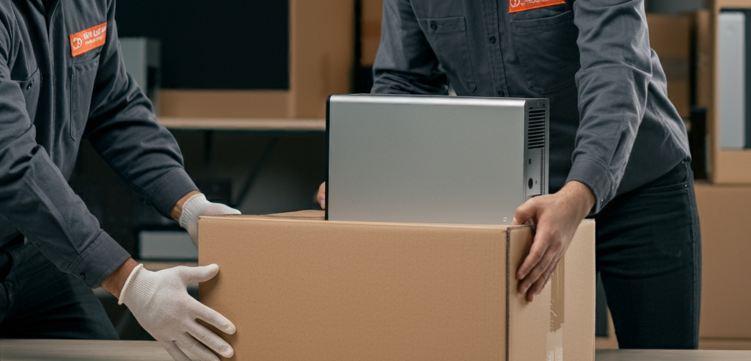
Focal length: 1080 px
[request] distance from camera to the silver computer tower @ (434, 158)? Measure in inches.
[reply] Approximately 58.9 in.
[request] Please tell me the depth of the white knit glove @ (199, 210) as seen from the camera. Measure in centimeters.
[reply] Approximately 197.5 cm.
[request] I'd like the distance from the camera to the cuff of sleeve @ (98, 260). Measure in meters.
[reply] Approximately 1.652 m.
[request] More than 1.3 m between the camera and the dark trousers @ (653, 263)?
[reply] Yep.
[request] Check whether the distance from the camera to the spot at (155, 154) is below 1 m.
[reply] Nope.
